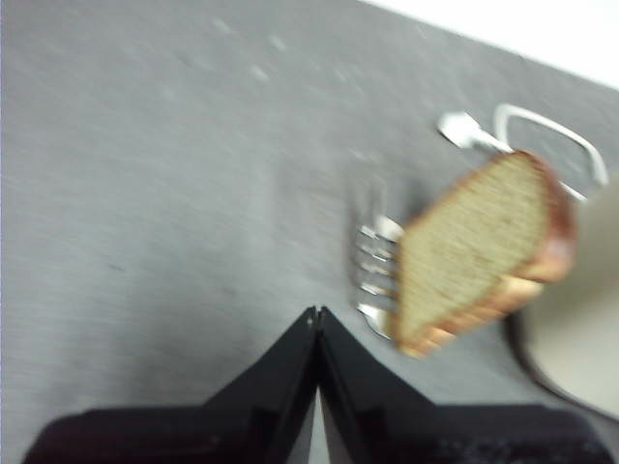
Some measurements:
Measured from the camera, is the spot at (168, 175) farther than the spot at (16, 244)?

yes

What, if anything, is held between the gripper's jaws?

Nothing

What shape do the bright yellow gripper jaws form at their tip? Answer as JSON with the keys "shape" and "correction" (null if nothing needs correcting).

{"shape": "a point", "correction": "The gripper jaws are black, not bright yellow."}

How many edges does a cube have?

Twelve

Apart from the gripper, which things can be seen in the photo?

Bread slice, metal prongs, white corded item, pale rounded object, grey surface

